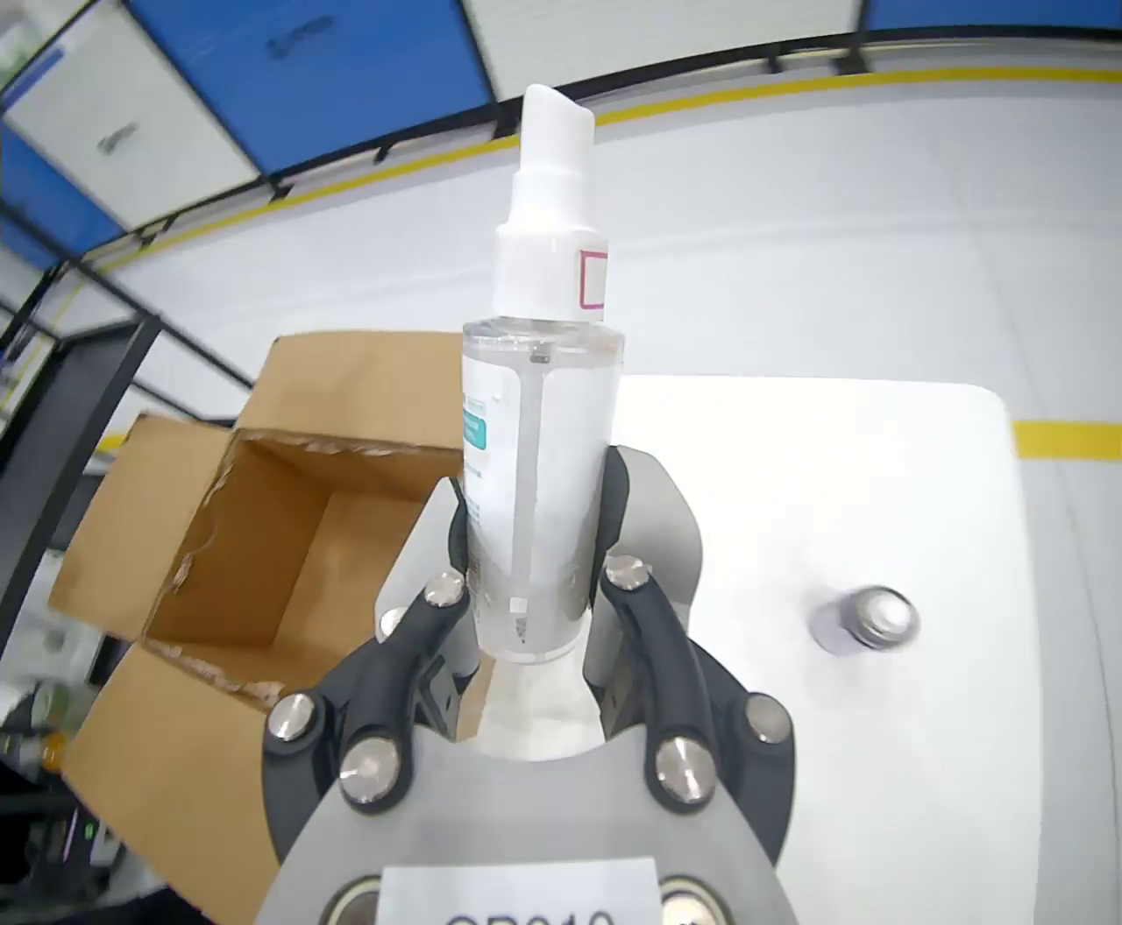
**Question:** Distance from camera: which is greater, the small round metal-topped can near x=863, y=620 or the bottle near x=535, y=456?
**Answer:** The small round metal-topped can.

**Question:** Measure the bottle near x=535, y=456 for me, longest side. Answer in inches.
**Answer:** 5.5 in.

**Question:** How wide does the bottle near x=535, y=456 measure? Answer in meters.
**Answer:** 0.036 m.

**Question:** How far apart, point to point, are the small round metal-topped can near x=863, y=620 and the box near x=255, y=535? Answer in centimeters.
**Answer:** 58.6 cm.

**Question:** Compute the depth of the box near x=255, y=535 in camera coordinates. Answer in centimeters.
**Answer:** 48.1 cm.

